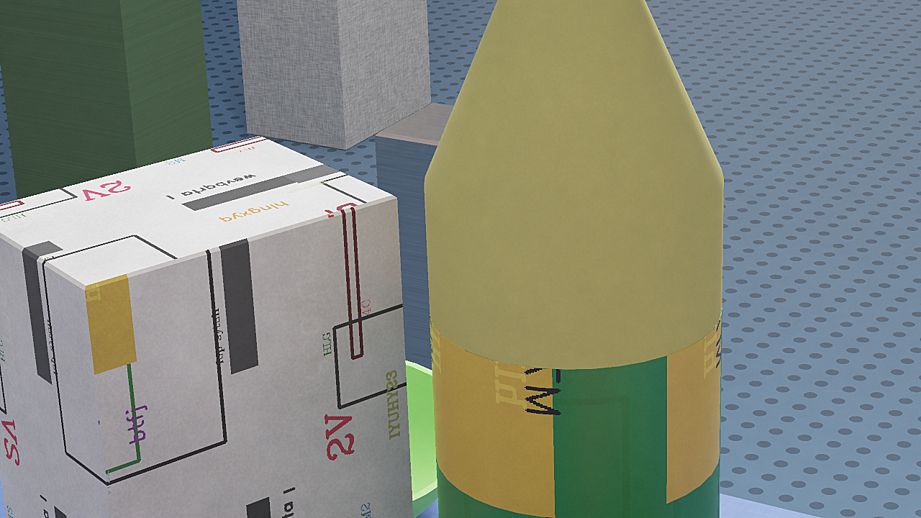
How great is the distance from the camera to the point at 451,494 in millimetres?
539

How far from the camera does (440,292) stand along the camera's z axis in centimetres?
51.9

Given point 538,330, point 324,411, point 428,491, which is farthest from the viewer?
point 428,491

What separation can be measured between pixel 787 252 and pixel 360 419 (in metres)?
2.509

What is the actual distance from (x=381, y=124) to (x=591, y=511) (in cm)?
306.7

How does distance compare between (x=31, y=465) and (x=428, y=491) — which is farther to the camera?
(x=428, y=491)

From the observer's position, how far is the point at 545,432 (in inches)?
20.08

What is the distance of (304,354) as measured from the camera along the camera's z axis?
527 millimetres

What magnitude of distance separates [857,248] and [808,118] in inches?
23.51

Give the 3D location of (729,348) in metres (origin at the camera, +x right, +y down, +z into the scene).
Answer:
(0.353, 0.118, 2.705)

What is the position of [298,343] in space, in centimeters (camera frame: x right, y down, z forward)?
(-4.1, 2.2, 52.5)

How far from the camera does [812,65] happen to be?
12.587ft

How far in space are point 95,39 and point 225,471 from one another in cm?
237.7

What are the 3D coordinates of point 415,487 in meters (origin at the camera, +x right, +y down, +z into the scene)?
(-0.016, 0.082, 0.741)

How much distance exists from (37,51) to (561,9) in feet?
8.188

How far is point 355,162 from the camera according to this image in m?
3.432

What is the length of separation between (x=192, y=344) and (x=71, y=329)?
0.030 metres

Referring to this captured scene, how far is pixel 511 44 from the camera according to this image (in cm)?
49.5

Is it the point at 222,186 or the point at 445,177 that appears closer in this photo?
the point at 445,177

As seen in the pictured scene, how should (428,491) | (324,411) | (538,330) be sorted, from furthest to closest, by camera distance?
(428,491), (324,411), (538,330)

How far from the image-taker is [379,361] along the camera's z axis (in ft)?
1.783

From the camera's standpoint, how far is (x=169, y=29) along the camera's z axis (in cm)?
288.6

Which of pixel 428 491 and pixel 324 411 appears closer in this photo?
pixel 324 411
